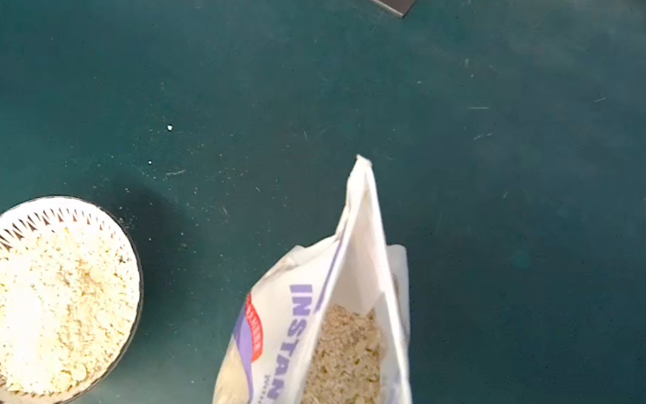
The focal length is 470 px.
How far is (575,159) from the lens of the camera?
1.283 feet

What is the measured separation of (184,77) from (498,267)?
10.73 inches

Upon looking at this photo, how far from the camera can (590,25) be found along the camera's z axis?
0.434 metres

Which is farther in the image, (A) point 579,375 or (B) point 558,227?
(B) point 558,227

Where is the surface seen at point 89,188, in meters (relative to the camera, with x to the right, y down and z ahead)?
(-0.178, -0.010, 0.337)

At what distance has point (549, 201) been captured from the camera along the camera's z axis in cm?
37.7

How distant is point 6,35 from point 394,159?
338 mm

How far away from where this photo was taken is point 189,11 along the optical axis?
398mm

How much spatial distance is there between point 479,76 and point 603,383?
22.2 cm

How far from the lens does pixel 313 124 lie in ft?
1.233

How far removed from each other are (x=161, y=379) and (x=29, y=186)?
170 mm

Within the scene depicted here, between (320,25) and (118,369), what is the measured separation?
0.970ft

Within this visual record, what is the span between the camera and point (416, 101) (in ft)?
1.288

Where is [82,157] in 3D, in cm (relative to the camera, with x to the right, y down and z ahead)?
(-18.7, -3.3, 34.5)

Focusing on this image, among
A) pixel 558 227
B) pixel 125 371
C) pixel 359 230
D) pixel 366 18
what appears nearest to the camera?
pixel 359 230

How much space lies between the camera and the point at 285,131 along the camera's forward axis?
371mm

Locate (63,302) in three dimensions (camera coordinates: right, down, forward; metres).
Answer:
(-0.150, 0.054, 0.253)

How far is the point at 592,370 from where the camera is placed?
34.1 cm

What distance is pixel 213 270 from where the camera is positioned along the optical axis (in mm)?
330

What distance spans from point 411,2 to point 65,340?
1.176ft

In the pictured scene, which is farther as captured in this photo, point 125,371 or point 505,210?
point 505,210

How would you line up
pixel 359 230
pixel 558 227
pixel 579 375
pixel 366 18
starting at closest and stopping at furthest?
pixel 359 230 < pixel 579 375 < pixel 558 227 < pixel 366 18

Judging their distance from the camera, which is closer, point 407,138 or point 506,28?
point 407,138
